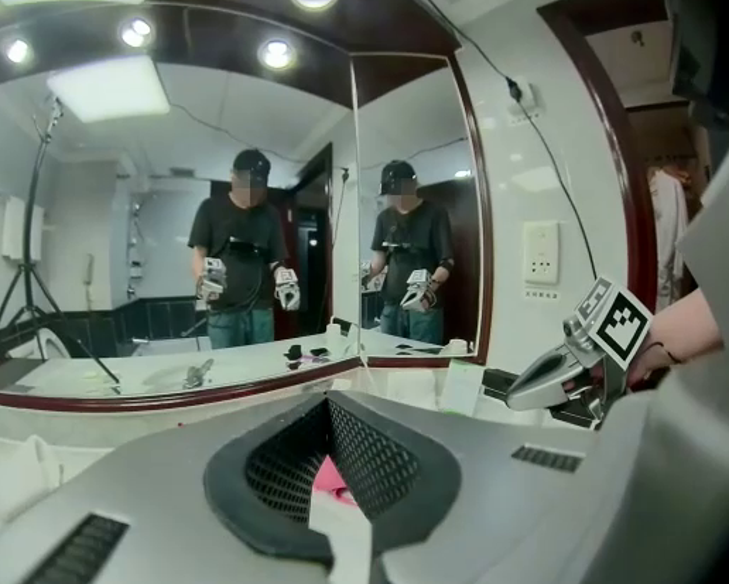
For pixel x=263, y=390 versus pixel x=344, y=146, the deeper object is pixel x=344, y=146.
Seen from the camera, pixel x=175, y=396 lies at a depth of 30 cm.
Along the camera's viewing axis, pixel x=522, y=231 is 51 cm out.
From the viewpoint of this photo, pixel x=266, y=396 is 43 cm away.
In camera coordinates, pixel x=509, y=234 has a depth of 54 cm.
